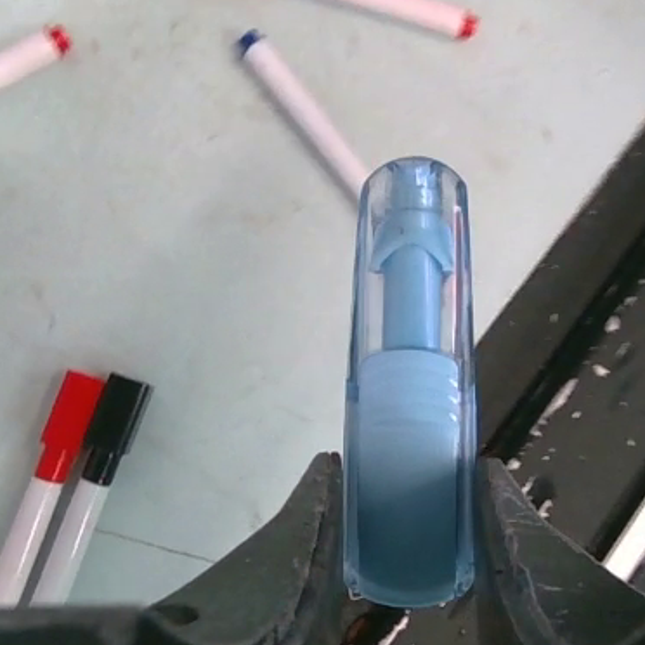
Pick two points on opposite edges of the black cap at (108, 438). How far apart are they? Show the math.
Physical size ≈ 3.3 cm
Opposite edges: (92, 482), (131, 380)
Size in the image = √((131 − 92)² + (482 − 380)²) = 109 px
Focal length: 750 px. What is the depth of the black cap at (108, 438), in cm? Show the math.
Distance = focal length × physical size ÷ size in the image = 750 × 3.3 ÷ 109 = 22.7 cm
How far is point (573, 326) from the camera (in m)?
0.27
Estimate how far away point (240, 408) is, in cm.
24.3
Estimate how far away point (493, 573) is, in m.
0.09
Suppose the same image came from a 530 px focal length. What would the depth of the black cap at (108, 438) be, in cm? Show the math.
Distance = focal length × physical size ÷ size in the image = 530 × 3.3 ÷ 109 = 16.0 cm
